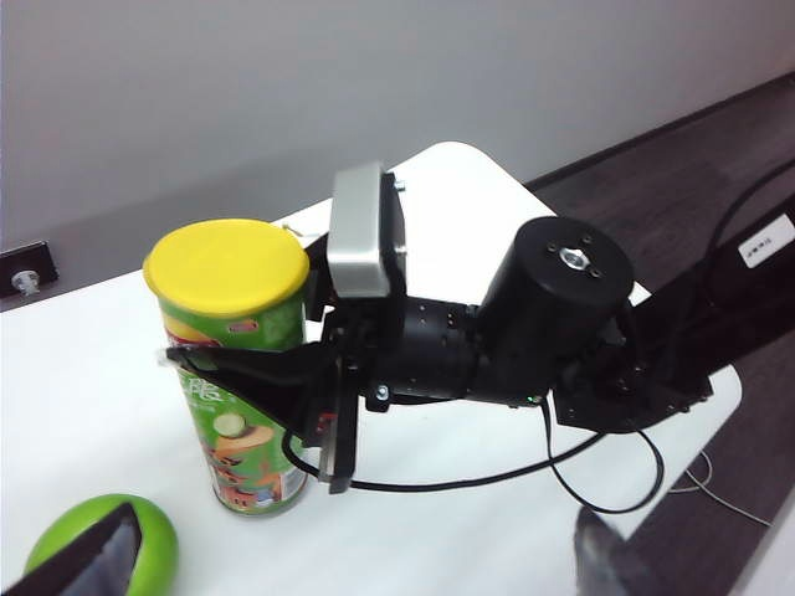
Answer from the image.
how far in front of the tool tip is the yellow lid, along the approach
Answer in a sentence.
The forward distance from the fingertips along the approach axis to the yellow lid is 17.6 cm.
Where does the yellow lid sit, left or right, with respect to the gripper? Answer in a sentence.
Compared with the jaws, the yellow lid is off to the left.
